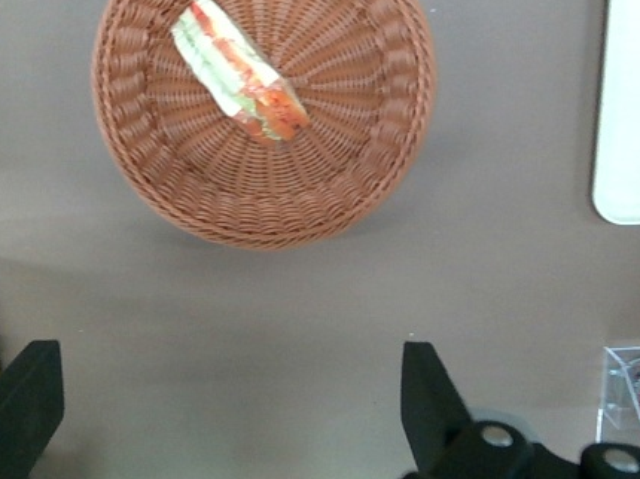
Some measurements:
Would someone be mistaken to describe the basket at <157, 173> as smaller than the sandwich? yes
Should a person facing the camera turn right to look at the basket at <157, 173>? yes
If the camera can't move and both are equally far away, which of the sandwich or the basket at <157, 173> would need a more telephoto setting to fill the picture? the sandwich
